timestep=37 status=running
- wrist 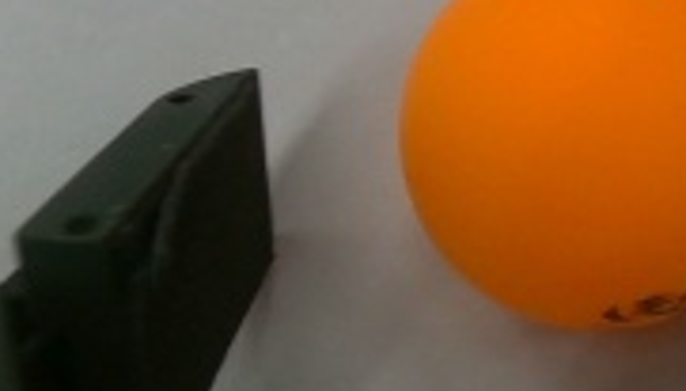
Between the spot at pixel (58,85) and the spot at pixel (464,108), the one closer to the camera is the spot at pixel (464,108).
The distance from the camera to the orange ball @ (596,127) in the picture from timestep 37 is 6.9 cm.
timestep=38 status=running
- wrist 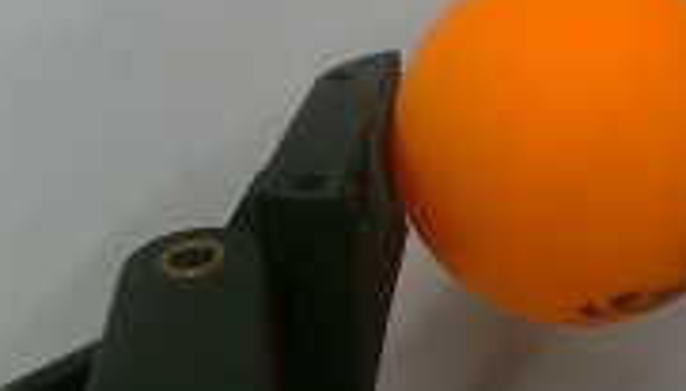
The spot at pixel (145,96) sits 15.1 cm from the camera.
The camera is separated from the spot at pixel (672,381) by 12.2 cm.
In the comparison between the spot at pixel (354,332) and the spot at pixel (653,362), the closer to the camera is the spot at pixel (354,332).
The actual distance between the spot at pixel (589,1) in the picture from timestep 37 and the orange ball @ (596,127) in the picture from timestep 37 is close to 1.2 cm.
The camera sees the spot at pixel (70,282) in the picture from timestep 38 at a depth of 14.0 cm.
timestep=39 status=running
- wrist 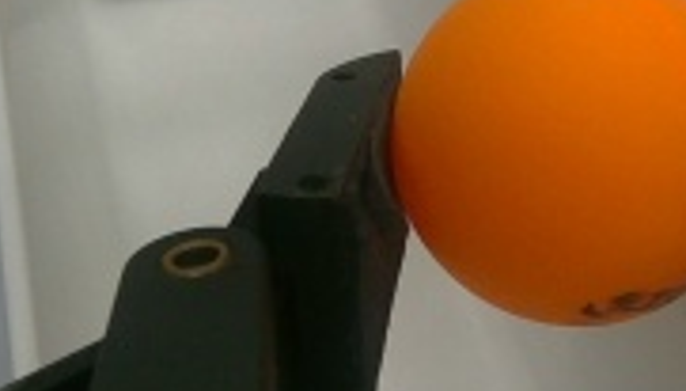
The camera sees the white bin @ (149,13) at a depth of 26.7 cm.
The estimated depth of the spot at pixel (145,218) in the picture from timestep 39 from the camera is 23.9 cm.
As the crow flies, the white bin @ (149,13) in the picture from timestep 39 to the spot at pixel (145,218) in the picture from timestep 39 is 7.0 cm.
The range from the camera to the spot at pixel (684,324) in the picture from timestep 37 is 9.6 cm.
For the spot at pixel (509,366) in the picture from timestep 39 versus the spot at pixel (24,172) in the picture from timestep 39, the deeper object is the spot at pixel (509,366) in the picture from timestep 39.
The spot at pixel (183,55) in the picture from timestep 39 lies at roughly 26.2 cm from the camera.
